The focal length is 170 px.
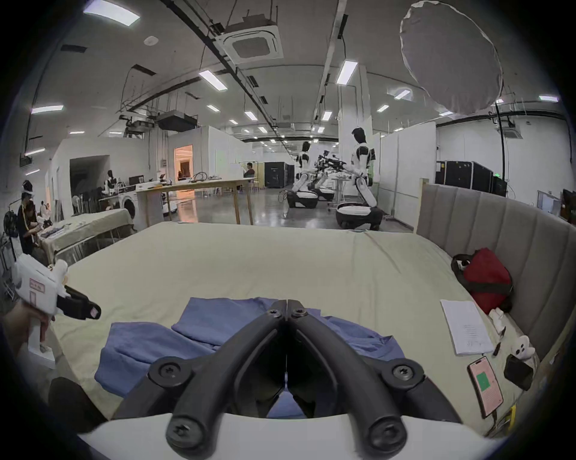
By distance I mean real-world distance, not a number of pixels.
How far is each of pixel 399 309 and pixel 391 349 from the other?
0.155 m

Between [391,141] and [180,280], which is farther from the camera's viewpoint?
[391,141]

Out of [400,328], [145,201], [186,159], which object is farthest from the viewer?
[186,159]

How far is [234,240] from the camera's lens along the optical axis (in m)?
0.878

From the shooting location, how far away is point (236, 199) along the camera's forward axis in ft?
6.417

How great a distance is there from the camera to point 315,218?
10.183 ft

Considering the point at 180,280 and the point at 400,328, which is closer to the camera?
the point at 400,328

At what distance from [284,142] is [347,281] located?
7.580m

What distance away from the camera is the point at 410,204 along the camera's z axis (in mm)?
2416

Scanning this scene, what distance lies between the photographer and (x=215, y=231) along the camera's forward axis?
1011mm

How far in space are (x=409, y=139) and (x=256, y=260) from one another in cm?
318.2

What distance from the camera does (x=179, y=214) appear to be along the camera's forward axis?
12.172ft

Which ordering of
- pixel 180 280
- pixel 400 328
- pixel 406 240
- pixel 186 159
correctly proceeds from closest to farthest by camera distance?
pixel 400 328, pixel 180 280, pixel 406 240, pixel 186 159

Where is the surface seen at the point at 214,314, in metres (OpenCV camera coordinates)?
(-0.184, 0.211, 0.369)

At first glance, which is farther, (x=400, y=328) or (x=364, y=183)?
(x=364, y=183)

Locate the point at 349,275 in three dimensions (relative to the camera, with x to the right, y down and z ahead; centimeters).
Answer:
(21.4, 15.6, 55.6)

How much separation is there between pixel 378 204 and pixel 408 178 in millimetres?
1246

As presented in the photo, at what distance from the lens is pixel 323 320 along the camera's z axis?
0.360m

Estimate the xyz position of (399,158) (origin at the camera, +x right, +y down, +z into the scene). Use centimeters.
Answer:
(210.1, -135.4, 258.1)

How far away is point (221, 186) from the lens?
1.829 meters

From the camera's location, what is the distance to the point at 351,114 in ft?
15.329

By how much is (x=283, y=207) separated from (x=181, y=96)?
6.962 metres

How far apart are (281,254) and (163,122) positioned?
7.463 m
